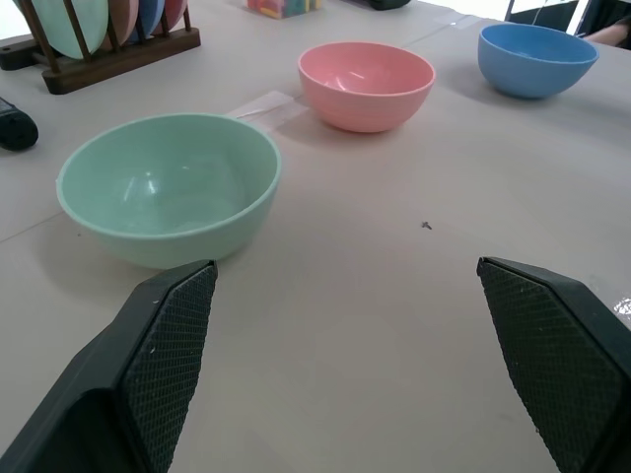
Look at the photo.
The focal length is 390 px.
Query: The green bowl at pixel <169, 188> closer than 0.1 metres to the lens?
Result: nope
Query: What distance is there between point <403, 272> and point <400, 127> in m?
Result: 0.196 metres
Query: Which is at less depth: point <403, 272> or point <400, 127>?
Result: point <403, 272>
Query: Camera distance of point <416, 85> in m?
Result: 0.383 metres
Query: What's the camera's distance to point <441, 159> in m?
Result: 0.355 metres
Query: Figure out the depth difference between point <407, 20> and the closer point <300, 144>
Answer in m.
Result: 0.304 metres
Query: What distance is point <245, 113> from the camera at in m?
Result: 0.405 metres
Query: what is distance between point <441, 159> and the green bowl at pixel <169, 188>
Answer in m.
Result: 0.236 metres
